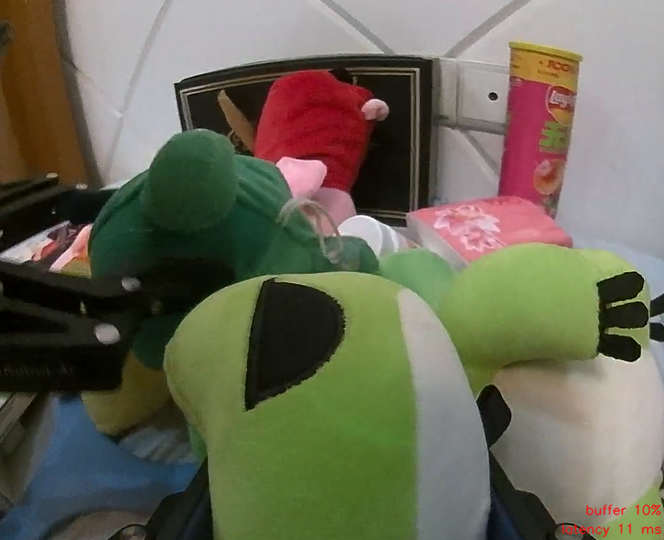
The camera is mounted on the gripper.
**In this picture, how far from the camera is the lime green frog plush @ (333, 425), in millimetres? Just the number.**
80

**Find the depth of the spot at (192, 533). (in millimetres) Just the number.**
69

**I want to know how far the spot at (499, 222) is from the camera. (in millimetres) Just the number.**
290

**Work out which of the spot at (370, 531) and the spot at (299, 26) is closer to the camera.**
spot at (370, 531)

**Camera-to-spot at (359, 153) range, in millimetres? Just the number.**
328

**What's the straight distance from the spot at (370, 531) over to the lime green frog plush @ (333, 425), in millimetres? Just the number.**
25

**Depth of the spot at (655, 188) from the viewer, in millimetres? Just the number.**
347

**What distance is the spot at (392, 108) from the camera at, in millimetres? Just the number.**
346

